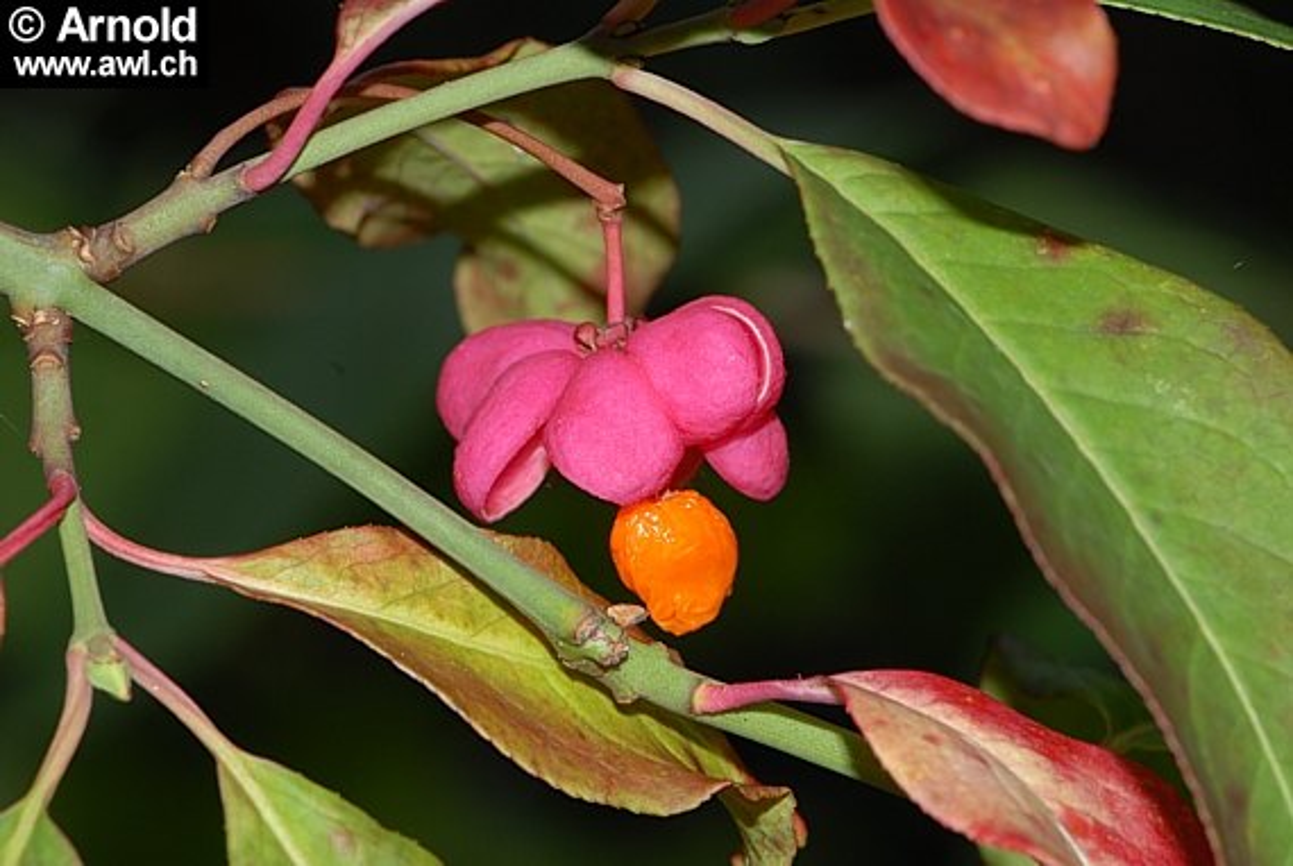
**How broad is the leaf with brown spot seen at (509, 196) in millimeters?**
20

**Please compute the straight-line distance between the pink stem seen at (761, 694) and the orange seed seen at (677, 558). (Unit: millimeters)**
12

